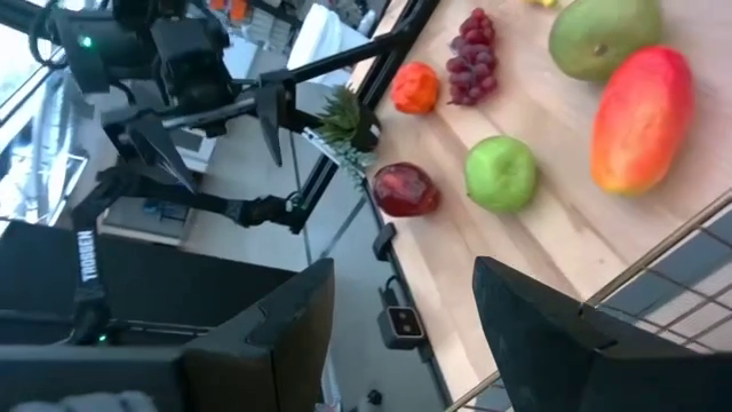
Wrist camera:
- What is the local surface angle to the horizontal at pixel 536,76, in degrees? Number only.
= 0
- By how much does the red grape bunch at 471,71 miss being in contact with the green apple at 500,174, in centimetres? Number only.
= 11
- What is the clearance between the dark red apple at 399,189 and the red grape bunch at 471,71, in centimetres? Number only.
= 9
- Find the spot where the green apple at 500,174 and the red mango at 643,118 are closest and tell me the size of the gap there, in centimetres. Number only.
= 7
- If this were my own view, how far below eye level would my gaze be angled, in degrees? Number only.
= 30
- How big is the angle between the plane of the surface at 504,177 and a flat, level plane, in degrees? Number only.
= 56
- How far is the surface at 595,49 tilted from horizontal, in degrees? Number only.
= 64
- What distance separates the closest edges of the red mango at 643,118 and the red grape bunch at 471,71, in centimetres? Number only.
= 17
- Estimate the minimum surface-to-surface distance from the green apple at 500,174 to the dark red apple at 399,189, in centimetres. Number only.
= 10
